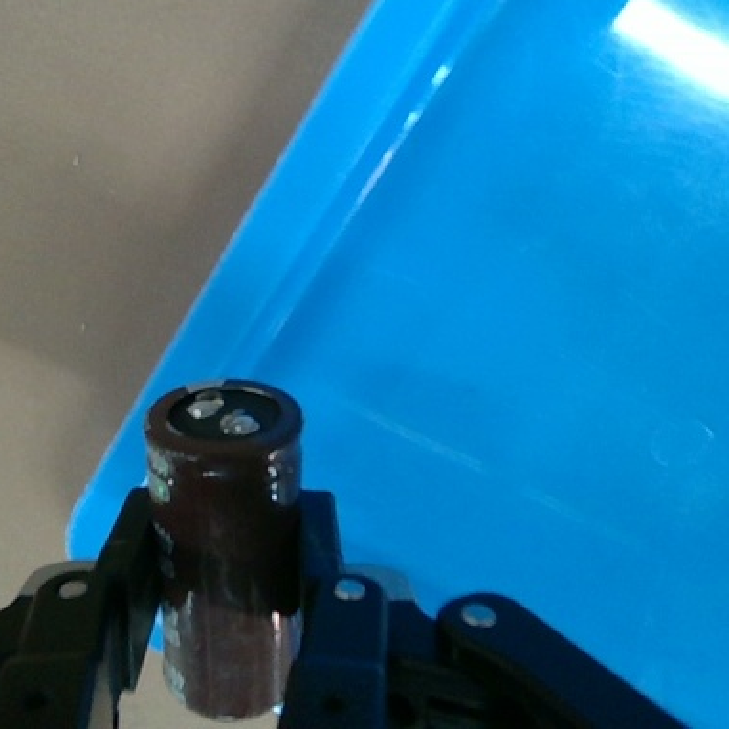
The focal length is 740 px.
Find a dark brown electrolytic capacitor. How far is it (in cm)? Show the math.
Pixel: (220, 437)
Opposite edges: (161, 550), (297, 550)
Apparent size = 297 - 161 = 136 px
Actual size ≈ 2.4 cm
Distance from the camera = focal length × actual size / apparent size = 740 × 2.4 / 136 = 13.1 cm
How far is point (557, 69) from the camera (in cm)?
17.0
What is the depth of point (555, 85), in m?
0.171
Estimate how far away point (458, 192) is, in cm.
18.4
